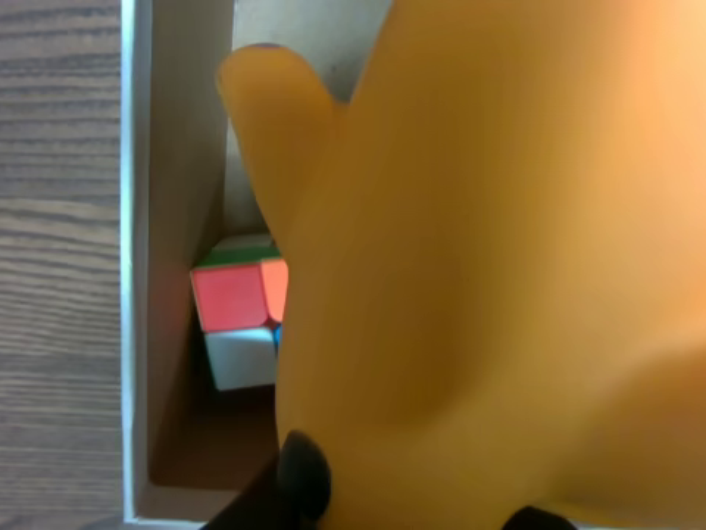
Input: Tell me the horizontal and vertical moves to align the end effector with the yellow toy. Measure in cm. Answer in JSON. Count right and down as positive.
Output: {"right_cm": 2.4, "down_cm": -5.4}
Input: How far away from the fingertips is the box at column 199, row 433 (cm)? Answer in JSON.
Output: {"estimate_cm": 11.1}
